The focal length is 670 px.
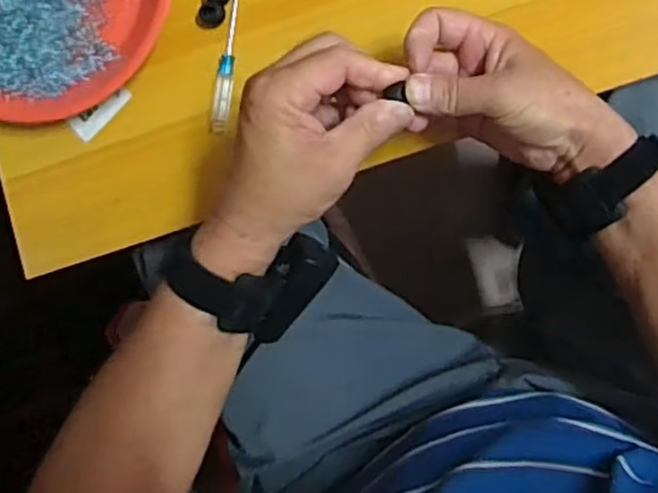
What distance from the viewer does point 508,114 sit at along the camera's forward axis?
36.3 centimetres

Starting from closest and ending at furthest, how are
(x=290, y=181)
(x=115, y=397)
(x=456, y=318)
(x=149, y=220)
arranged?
(x=290, y=181)
(x=115, y=397)
(x=149, y=220)
(x=456, y=318)

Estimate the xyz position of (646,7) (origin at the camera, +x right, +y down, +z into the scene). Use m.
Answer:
(0.218, -0.163, 0.414)

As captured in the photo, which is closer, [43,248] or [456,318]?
[43,248]

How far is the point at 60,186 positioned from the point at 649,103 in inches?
16.81

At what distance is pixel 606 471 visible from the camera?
1.215ft

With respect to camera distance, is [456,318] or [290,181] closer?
[290,181]

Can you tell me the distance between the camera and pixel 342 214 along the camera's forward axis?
3.030 feet

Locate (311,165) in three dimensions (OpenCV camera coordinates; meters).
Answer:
(-0.008, -0.045, 0.370)

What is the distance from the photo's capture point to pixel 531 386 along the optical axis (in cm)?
48.8

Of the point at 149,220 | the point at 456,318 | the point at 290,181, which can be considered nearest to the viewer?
the point at 290,181

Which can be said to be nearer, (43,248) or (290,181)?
(290,181)

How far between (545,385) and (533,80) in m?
0.235

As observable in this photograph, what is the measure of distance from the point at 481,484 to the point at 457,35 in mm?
264

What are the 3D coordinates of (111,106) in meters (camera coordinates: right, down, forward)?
(-0.154, -0.105, 0.515)

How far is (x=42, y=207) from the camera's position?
52.6 cm

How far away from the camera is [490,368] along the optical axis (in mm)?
518

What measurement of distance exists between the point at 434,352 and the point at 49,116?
1.128 ft

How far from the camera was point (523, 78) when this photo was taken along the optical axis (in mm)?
363

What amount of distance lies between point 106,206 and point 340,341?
0.205m

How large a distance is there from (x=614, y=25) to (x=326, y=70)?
21.0 cm

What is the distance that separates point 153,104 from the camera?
20.07 inches

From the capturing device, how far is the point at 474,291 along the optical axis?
935mm
